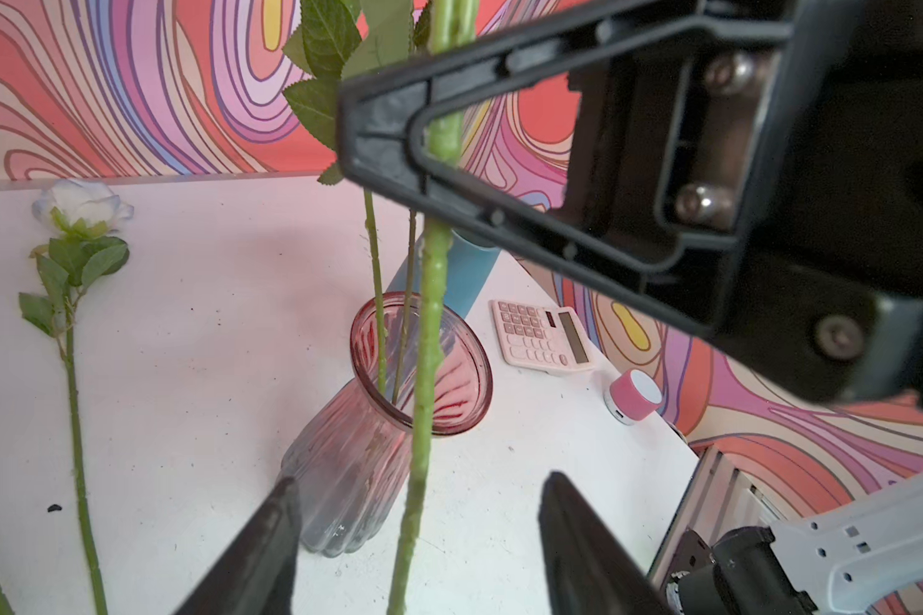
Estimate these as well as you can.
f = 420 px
The camera is separated from the pink roll by 24.2 inches.
In reality, the pink roll is 3.0 inches wide.
The flower at pixel (79,209) appears at a camera distance of 17.1 inches.
The vector from the calculator at pixel (537,330) to the flower at pixel (79,209) has a length of 24.0 inches.
